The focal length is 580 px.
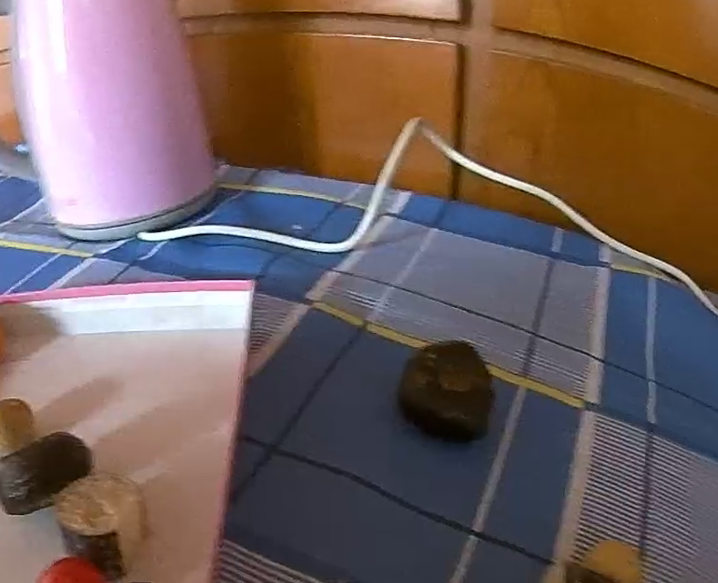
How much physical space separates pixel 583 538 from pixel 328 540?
11.3 centimetres

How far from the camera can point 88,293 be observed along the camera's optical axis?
305 mm

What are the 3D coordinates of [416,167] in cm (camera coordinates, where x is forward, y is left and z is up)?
(52.8, -5.6, 11.7)

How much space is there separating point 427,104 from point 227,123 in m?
0.211

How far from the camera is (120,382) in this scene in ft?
0.897

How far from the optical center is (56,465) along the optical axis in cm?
18.4

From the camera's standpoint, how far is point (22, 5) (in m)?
0.346

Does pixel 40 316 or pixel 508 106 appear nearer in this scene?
pixel 40 316

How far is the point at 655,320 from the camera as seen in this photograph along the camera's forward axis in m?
0.366

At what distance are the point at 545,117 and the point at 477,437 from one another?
319 millimetres

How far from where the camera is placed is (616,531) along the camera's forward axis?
0.743ft

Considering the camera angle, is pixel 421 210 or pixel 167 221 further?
pixel 421 210

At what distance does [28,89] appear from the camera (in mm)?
381

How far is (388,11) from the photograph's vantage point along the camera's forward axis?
18.51 inches

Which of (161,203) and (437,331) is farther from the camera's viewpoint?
(161,203)

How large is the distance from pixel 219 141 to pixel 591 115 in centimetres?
37.0

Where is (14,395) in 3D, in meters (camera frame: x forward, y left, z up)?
(0.263, 0.182, -0.048)

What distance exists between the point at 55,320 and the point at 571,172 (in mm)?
418

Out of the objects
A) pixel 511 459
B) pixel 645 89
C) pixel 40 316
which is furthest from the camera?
pixel 645 89

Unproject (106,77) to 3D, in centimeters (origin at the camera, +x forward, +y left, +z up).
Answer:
(37.9, 17.2, 16.9)

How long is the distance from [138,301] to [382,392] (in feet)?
0.471

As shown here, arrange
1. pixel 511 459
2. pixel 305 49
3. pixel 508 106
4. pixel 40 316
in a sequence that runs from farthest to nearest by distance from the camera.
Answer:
1. pixel 305 49
2. pixel 508 106
3. pixel 40 316
4. pixel 511 459

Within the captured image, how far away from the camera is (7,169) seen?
0.412 meters
